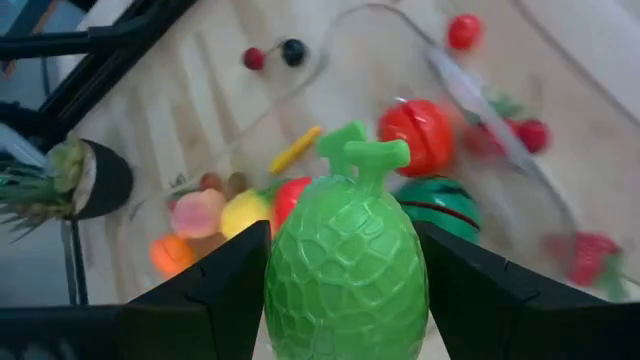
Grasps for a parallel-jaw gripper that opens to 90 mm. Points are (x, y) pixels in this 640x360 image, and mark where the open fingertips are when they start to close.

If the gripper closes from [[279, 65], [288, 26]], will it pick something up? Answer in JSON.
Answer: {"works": false, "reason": "slips"}

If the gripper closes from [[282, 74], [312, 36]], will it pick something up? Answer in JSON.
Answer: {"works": true}

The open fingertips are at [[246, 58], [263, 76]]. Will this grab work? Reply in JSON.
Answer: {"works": true}

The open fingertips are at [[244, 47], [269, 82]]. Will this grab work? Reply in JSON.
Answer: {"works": true}

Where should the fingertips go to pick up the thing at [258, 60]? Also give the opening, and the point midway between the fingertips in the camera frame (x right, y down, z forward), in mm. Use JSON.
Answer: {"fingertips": [[239, 83], [278, 42]], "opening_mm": 62, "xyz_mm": [-65, -123, 348]}

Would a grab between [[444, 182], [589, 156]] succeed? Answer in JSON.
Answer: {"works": false, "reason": "slips"}

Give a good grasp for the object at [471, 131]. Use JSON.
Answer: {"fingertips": [[440, 151], [581, 125]]}

